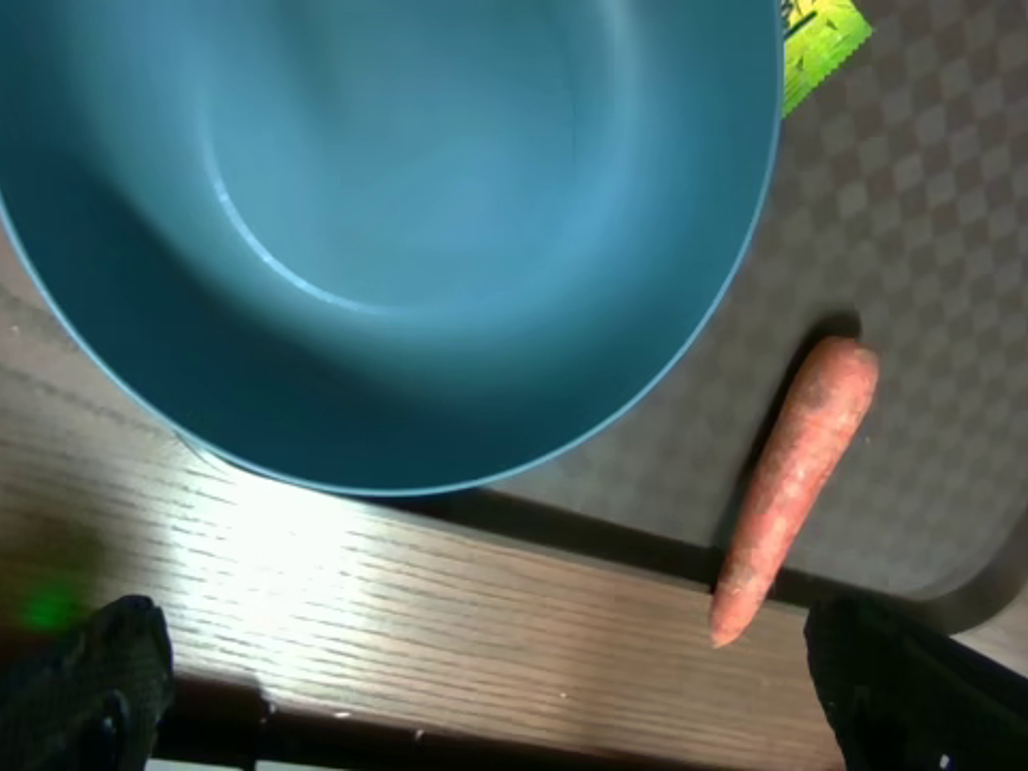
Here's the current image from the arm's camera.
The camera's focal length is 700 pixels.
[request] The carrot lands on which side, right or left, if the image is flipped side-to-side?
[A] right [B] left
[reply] B
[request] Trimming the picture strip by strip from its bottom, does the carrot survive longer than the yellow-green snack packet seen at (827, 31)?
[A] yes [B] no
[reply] B
